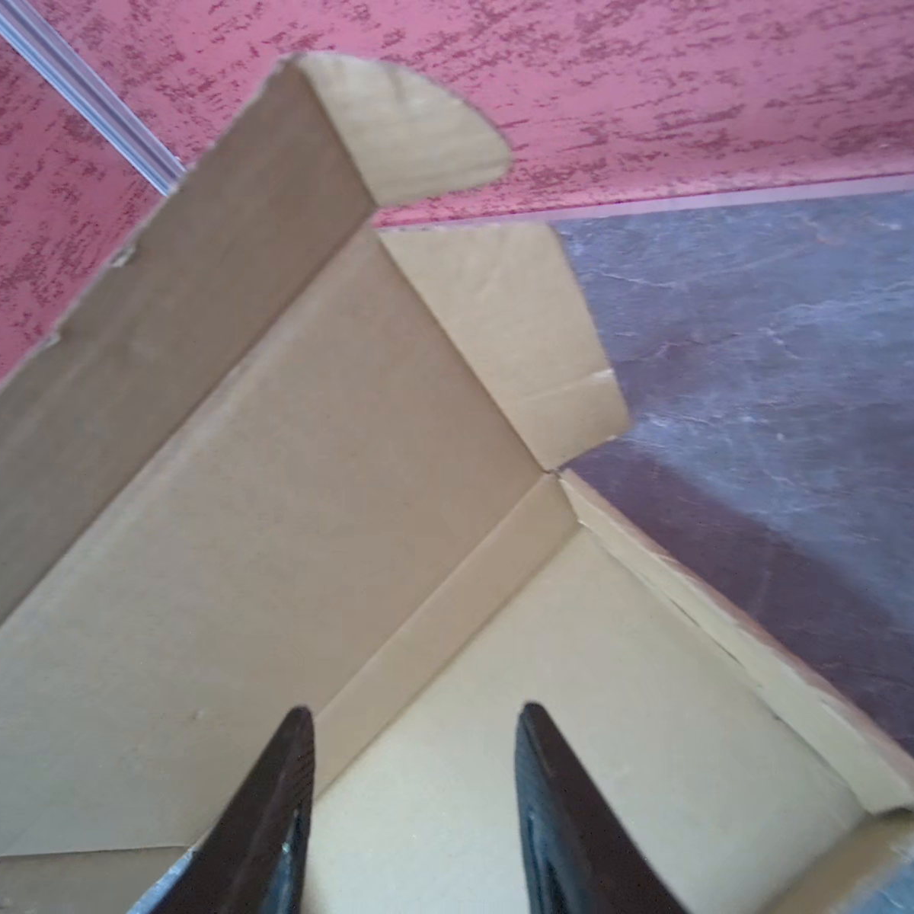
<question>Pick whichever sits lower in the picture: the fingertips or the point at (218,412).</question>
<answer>The fingertips are lower in the picture.</answer>
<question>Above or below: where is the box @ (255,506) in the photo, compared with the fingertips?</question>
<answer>In the photo, the box @ (255,506) is above the fingertips.</answer>
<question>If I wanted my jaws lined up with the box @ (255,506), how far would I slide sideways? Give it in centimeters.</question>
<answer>Should be 5.0 cm to the left.</answer>
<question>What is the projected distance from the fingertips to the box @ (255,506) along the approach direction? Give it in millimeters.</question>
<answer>Around 89 mm to go.</answer>
